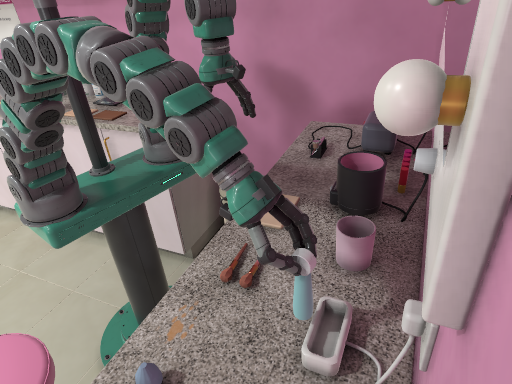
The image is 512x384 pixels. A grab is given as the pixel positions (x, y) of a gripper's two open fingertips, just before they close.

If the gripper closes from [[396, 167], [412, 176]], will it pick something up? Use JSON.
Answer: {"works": true}

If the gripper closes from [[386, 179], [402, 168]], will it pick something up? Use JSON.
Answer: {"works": false, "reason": "finger_hits_object"}

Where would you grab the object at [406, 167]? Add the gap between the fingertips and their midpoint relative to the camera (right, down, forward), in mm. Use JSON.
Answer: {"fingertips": [[396, 172], [412, 174]], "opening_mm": 42, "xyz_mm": [417, -51, 995]}

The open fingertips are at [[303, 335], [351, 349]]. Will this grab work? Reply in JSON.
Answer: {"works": true}

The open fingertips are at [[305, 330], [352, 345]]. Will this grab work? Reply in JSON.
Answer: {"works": true}

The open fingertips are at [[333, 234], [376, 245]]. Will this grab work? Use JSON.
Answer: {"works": true}

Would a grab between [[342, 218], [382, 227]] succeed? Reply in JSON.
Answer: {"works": false, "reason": "misses"}

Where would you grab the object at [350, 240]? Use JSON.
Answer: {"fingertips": [[333, 235], [377, 240]]}

